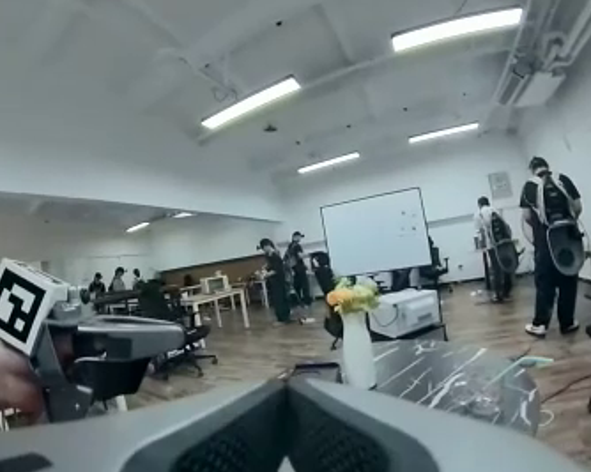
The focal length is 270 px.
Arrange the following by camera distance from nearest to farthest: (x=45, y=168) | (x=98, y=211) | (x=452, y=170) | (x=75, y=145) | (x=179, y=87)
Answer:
(x=45, y=168) → (x=75, y=145) → (x=179, y=87) → (x=98, y=211) → (x=452, y=170)

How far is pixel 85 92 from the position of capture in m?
2.70

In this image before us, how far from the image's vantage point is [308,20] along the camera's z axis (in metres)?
2.53

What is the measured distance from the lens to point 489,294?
3.93 m

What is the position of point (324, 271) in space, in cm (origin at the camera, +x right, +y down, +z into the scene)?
(27.9, 33.5, 251.0)

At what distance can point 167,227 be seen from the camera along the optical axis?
17.694 ft

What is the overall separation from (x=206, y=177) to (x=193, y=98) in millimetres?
1391

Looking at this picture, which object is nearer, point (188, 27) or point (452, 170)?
point (188, 27)

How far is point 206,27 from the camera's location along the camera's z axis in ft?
7.92

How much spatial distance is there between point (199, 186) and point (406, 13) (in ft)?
12.47

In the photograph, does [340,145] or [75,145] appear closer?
[75,145]

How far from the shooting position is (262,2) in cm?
221.9

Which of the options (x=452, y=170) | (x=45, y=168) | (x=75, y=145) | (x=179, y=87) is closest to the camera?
(x=45, y=168)

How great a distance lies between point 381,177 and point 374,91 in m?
2.19

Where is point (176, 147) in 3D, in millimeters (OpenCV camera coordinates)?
(-1891, -1422, 3925)

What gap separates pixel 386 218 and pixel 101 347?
3092 millimetres

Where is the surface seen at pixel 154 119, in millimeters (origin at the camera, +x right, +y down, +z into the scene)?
(-2142, -1810, 3627)

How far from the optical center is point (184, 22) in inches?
90.08

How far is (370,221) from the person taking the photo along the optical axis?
3084mm

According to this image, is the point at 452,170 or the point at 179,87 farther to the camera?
the point at 452,170

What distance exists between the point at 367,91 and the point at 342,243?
2.47 metres

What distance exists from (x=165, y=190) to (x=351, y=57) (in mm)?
3172

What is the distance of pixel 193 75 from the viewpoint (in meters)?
3.02
